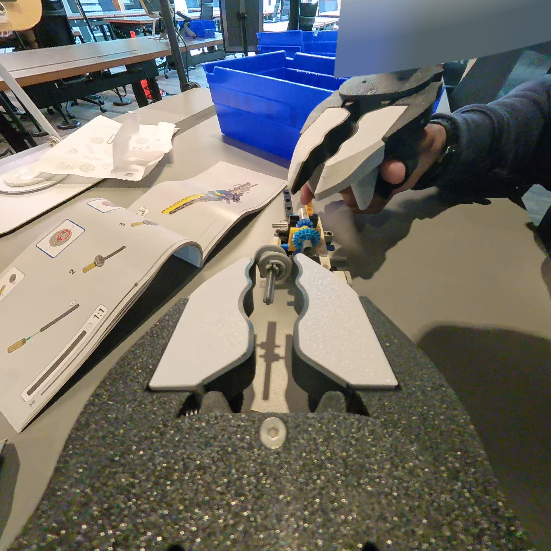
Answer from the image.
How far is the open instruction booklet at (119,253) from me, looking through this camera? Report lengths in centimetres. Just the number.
19.3
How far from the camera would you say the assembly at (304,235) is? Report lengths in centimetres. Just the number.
17.3
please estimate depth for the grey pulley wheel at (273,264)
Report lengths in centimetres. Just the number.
12.2
